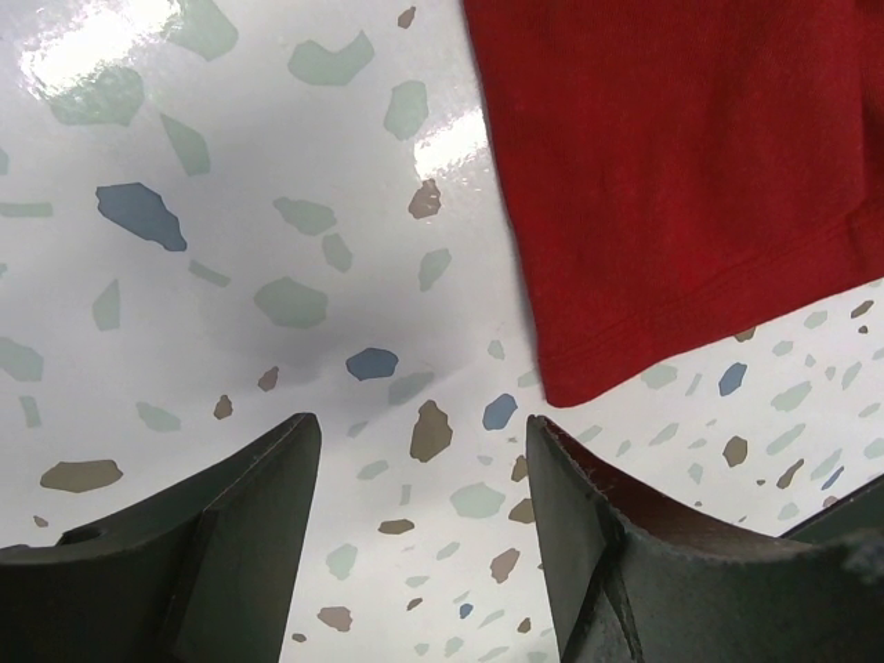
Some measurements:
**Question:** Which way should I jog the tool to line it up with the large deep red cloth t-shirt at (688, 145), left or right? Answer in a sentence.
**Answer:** Horizontally, the large deep red cloth t-shirt is offset from the gripper to the right.

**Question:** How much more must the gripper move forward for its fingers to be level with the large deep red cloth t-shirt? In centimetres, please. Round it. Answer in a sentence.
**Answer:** The approach depth from the fingertips to the large deep red cloth t-shirt is about 6 cm.

